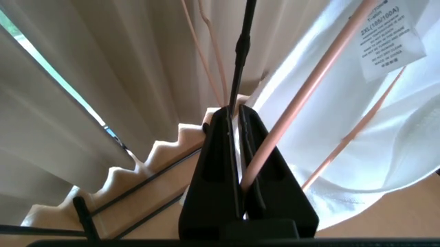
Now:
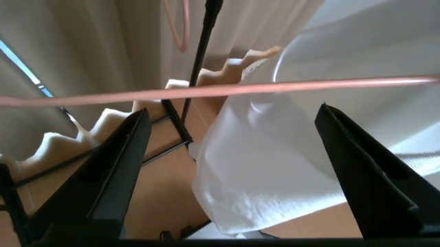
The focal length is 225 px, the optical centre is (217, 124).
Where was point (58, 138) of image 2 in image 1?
[120, 171]
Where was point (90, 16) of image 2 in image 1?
[142, 70]
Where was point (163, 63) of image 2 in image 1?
[202, 95]
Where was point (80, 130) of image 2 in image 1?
[136, 163]
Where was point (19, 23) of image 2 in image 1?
[95, 86]
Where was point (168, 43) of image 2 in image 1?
[204, 78]
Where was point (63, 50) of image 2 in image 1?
[123, 99]
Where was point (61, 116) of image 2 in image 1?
[121, 152]
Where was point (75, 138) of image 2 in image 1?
[133, 170]
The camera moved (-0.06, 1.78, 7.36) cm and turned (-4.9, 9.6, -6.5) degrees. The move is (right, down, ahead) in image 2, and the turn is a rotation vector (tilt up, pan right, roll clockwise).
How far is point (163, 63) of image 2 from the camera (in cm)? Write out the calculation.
Match in image 1: (202, 95)
Lens distortion: small
Corrected for the turn = (202, 95) rotated by (4.9, -9.6, 6.5) degrees = (168, 70)
Parallax in y = 70 - 63 = 7 px, too small to triangulate
Depth: about 96.4 cm
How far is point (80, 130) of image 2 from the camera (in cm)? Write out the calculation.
Match in image 1: (136, 163)
Lens distortion: small
Corrected for the turn = (136, 163) rotated by (4.9, -9.6, 6.5) degrees = (88, 133)
Parallax in x = 88 - 80 = 8 px, too small to triangulate
Depth: about 104.6 cm
